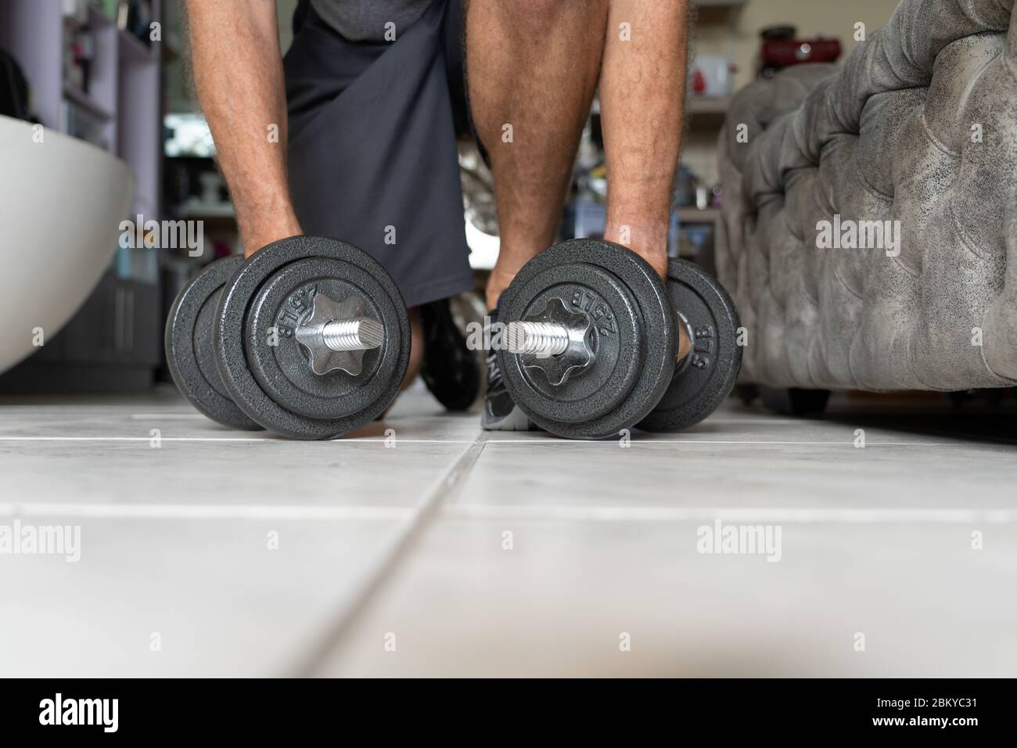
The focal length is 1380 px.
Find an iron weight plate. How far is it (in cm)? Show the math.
Location: (239, 336)
Edges: (253, 254), (365, 423)
Size in pixels = √((365 - 253)² + (423 - 254)²) = 203 px
True size ≈ 19.1 cm
Distance from the camera = focal length · true size / size in pixels = 1380 · 19.1 / 203 = 129.8 cm
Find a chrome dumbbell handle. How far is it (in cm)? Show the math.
Location: (339, 335)
Edges: (297, 340), (383, 330)
Size in pixels = √((383 - 297)² + (340 - 330)²) = 87 px
True size ≈ 8.1 cm
Distance from the camera = focal length · true size / size in pixels = 1380 · 8.1 / 87 = 128.5 cm
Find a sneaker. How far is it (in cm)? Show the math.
Location: (501, 400)
Edges: (490, 314), (508, 430)
Size in pixels = √((508 - 490)² + (430 - 314)²) = 117 px
True size ≈ 13.2 cm
Distance from the camera = focal length · true size / size in pixels = 1380 · 13.2 / 117 = 155.7 cm
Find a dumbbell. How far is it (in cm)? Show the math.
Location: (614, 341)
Edges: (502, 329), (741, 357)
Size in pixels = √((741 - 502)² + (357 - 329)²) = 241 px
True size ≈ 23.0 cm
Distance from the camera = focal length · true size / size in pixels = 1380 · 23.0 / 241 = 131.7 cm
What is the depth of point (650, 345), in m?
1.290
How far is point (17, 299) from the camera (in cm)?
210.3
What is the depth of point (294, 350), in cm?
129.3
